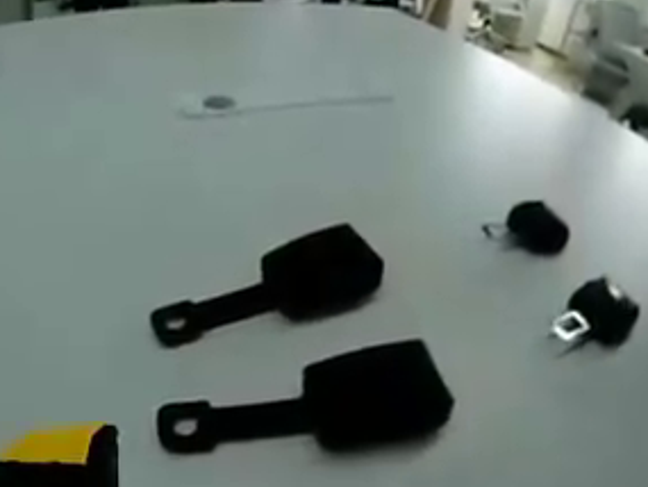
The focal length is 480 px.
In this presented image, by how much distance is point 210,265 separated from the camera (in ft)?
1.11

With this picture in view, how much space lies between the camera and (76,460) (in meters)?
0.09

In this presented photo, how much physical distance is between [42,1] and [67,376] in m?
3.12

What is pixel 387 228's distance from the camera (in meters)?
0.40

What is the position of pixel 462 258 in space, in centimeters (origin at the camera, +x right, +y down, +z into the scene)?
(11.2, 1.3, 37.8)

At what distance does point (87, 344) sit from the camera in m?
0.27

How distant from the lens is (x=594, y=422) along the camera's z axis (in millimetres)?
260

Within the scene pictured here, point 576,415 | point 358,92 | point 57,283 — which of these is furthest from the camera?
point 358,92

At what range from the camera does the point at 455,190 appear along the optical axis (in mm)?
457

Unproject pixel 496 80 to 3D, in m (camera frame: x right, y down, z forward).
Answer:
(0.299, -0.283, 0.768)

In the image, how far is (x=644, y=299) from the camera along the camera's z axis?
35.8 cm

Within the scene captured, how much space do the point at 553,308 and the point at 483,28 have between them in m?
3.94

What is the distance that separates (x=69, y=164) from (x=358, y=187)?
27.8 centimetres

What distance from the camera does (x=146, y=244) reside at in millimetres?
345

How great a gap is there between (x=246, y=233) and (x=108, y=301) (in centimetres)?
12.1

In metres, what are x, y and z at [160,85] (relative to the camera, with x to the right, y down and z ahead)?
(-0.213, -0.196, 0.567)

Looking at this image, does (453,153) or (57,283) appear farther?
(453,153)

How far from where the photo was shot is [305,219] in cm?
39.3

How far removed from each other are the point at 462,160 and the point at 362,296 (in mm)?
253

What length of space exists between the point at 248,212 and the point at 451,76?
1.688 ft

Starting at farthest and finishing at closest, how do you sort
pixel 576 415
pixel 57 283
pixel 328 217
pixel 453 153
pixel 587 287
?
pixel 453 153 → pixel 328 217 → pixel 587 287 → pixel 57 283 → pixel 576 415

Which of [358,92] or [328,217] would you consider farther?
[358,92]

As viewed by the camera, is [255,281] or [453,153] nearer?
[255,281]
